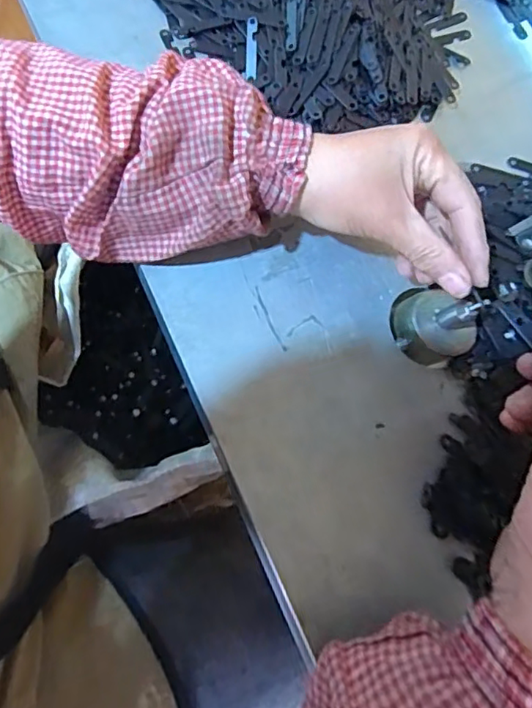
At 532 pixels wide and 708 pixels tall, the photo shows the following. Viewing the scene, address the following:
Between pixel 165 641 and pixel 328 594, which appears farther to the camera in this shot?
pixel 165 641

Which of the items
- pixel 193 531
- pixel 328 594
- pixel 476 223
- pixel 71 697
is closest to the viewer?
pixel 476 223

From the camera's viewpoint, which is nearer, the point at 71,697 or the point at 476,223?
the point at 476,223

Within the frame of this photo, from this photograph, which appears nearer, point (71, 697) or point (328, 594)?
point (328, 594)

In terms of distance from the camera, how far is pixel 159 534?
1.903 ft

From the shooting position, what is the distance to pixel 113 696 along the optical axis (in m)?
0.485

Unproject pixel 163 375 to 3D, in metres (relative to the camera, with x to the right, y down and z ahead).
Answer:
(-0.122, 0.009, 0.658)

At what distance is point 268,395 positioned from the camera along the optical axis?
0.342 m

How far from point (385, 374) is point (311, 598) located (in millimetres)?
122

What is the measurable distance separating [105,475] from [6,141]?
14.44 inches

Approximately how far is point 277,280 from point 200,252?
5.2cm

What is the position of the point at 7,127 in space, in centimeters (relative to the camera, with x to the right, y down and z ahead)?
(-14.0, -12.3, 25.9)

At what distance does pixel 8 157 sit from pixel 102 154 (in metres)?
0.058

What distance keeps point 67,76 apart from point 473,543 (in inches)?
13.23

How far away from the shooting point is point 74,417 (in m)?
0.667

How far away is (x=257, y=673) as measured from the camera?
0.521 meters

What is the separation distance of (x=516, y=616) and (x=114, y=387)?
477 mm

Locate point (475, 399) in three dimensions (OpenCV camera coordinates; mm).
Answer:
(122, 15, 369)

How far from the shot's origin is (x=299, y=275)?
360 millimetres

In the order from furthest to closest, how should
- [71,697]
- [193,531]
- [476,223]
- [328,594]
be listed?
[193,531] → [71,697] → [328,594] → [476,223]

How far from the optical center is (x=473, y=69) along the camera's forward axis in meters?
0.414

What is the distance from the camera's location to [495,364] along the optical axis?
368 millimetres

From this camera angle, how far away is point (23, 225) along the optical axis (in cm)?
30.8
